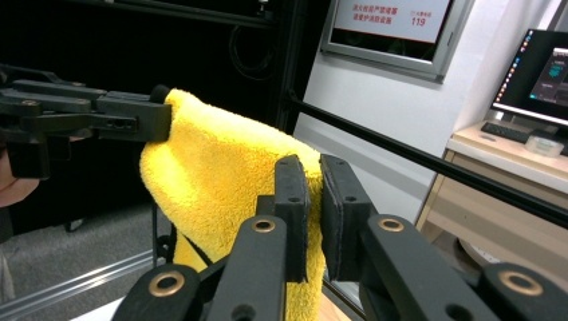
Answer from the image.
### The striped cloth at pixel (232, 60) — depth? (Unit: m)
no striped cloth in this image

